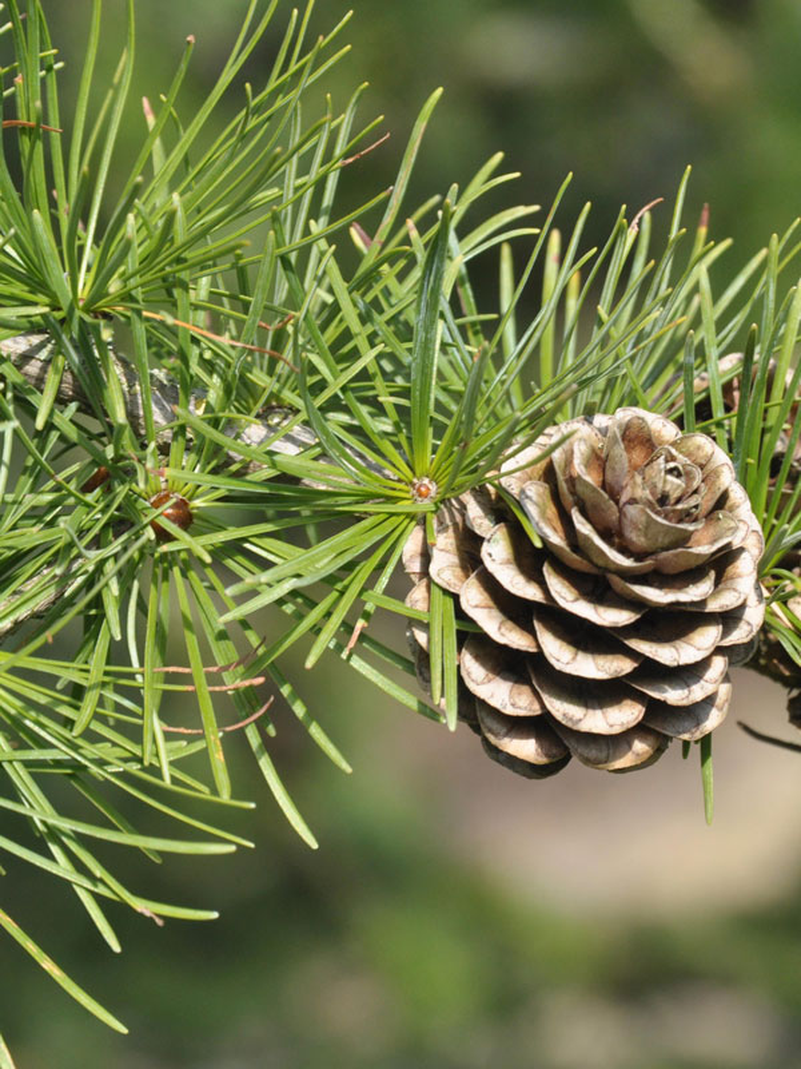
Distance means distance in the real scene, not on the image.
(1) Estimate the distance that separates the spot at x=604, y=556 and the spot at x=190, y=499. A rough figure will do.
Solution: 3 centimeters
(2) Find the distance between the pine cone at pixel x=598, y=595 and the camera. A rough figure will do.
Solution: 11 centimeters
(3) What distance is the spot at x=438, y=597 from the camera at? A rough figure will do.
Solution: 11 centimeters
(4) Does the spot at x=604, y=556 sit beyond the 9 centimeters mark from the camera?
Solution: yes
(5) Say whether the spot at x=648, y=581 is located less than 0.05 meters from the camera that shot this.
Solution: no
